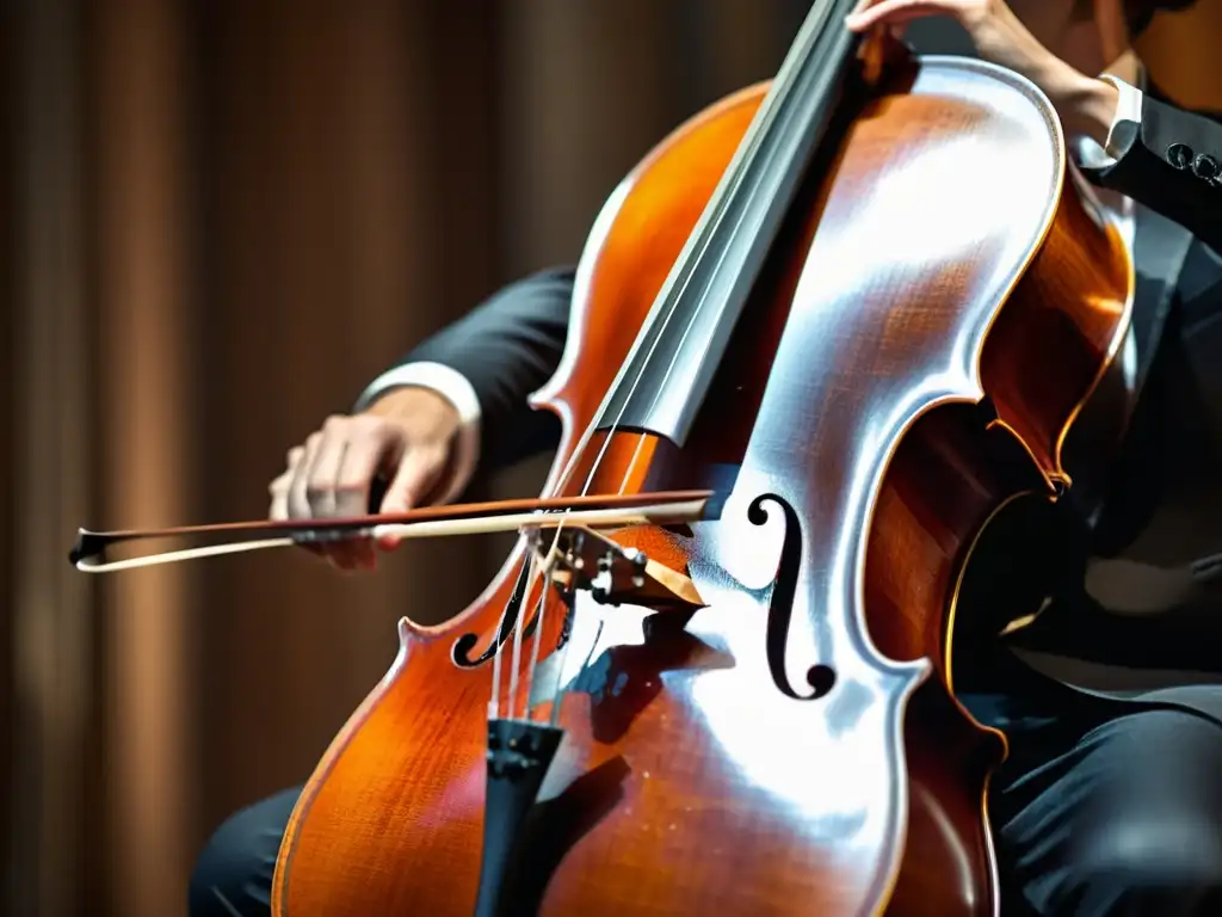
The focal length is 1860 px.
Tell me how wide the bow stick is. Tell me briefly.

About 1.3 cm across.

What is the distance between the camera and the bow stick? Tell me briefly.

Maybe 116.7 cm.

